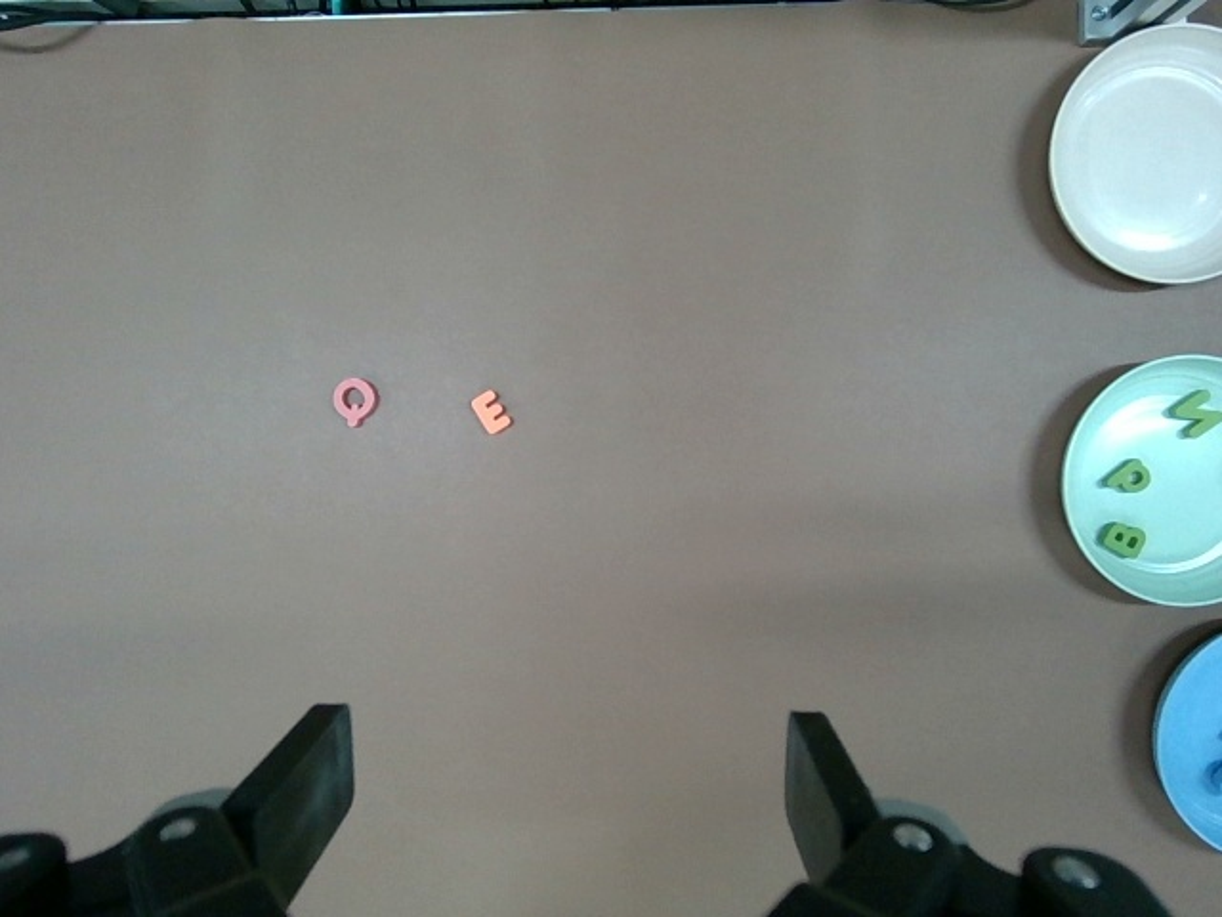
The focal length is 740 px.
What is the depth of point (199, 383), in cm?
59.5
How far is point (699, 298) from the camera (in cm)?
59.5
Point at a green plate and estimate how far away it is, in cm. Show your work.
Position in the image: (1142, 457)
Edges: (1141, 365), (1141, 597)
Apparent size = 597 - 365 = 232 px
True size ≈ 18.3 cm
Depth = focal length * true size / apparent size = 740 * 18.3 / 232 = 58.4 cm
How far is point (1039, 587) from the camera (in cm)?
60.3
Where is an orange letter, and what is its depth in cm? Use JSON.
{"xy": [489, 411], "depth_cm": 59.1}
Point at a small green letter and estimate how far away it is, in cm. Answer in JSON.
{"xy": [1121, 539], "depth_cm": 59.0}
